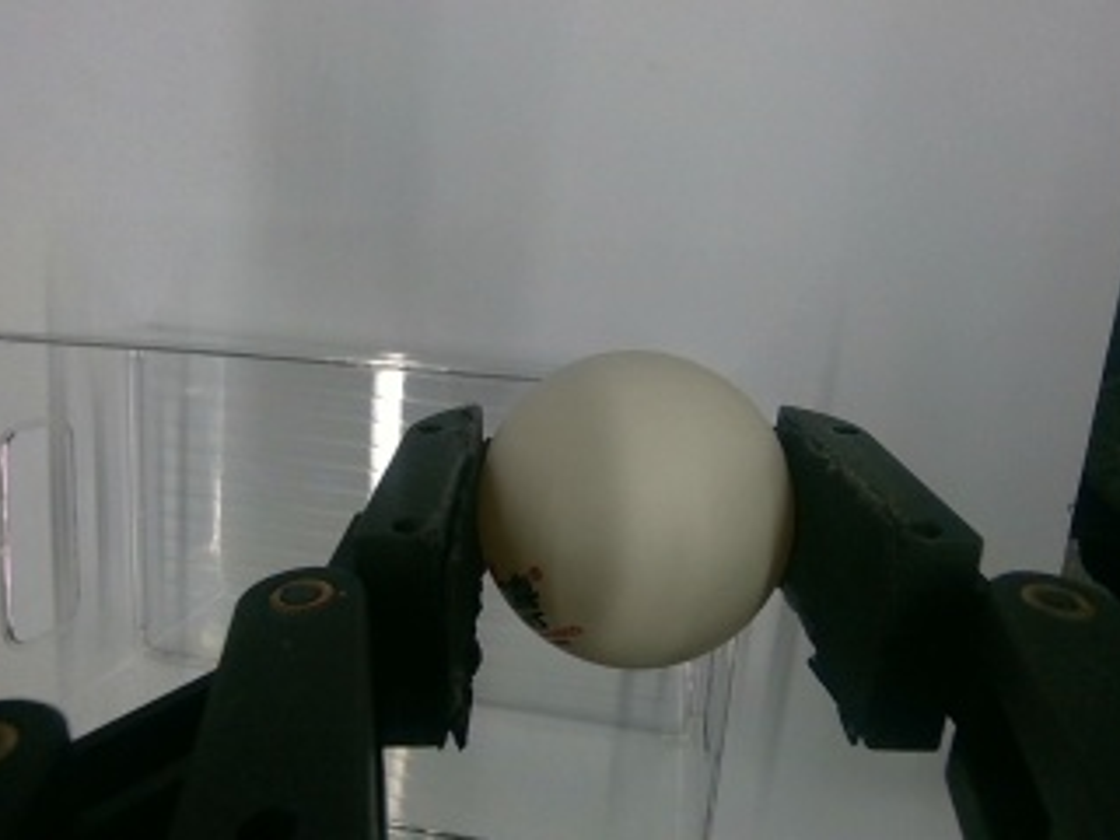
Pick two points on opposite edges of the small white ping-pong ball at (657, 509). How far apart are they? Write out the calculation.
True size ~ 3.3 cm
Edges: (481, 509), (789, 509)
Size in pixels = 789 - 481 = 308 px
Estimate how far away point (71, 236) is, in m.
0.32
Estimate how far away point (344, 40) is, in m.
0.29
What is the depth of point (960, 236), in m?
0.27
